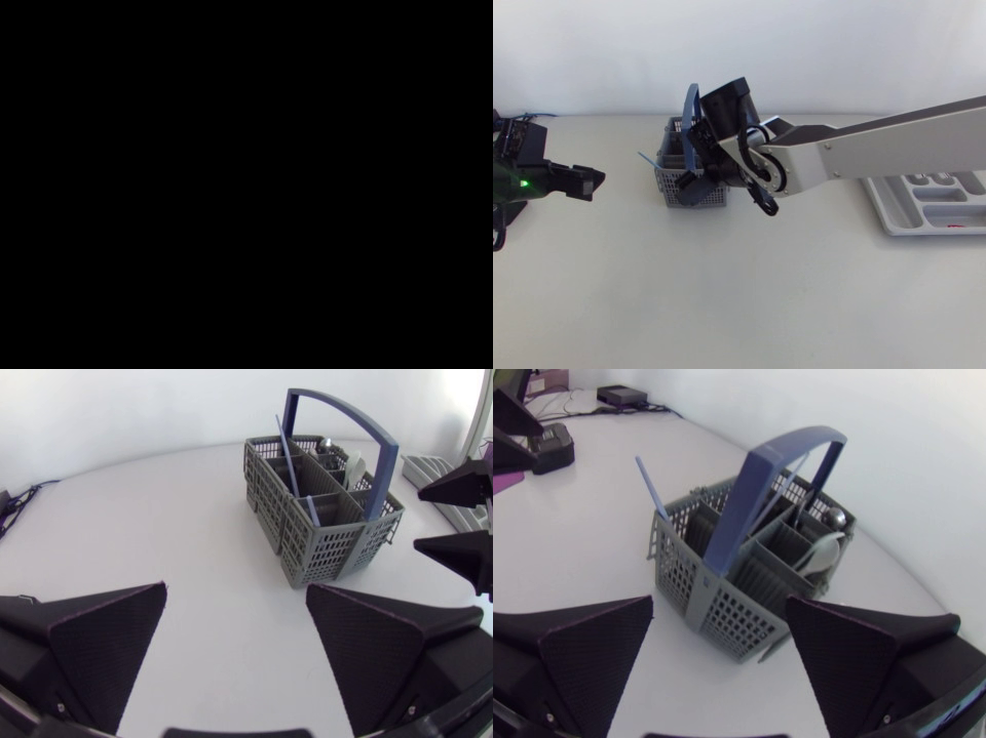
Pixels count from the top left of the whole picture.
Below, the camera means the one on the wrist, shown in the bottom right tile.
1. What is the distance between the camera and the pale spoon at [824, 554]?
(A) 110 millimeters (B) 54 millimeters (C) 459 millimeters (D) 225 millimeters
D
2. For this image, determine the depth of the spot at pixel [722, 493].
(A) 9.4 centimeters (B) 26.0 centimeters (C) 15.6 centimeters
B
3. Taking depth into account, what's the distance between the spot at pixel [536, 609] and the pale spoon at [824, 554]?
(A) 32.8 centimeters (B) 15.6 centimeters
A
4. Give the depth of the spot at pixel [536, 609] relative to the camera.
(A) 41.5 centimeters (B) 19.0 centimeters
B
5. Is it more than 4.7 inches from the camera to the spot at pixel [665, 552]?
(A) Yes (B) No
A
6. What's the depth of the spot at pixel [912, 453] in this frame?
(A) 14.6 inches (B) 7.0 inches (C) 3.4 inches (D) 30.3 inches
A
